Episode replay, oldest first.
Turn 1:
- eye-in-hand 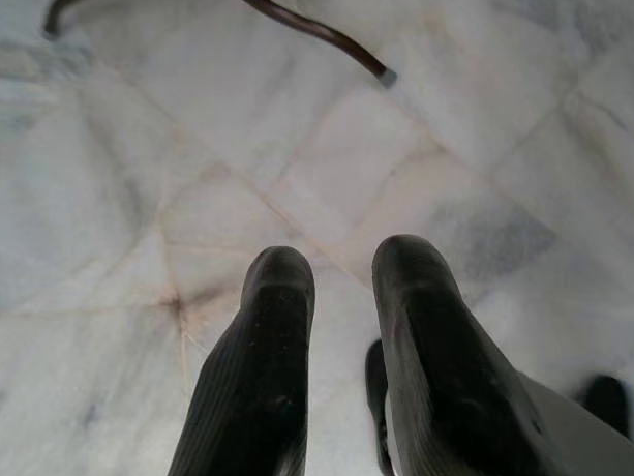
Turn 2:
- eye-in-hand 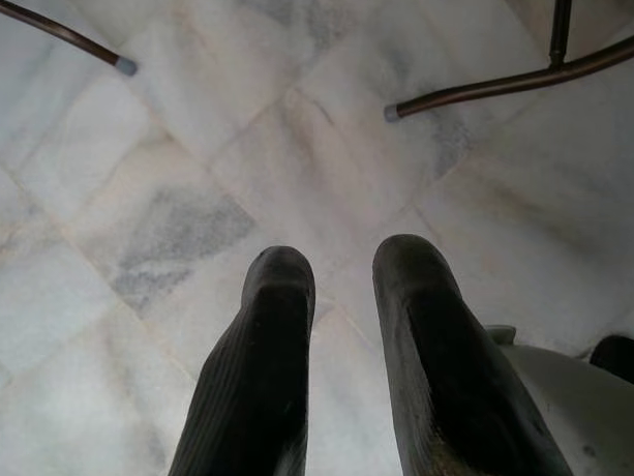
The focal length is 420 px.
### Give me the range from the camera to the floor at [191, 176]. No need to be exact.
Close to 0.69 m.

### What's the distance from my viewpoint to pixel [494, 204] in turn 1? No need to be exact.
Close to 0.62 m.

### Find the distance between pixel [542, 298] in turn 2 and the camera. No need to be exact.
I'd estimate 0.61 m.

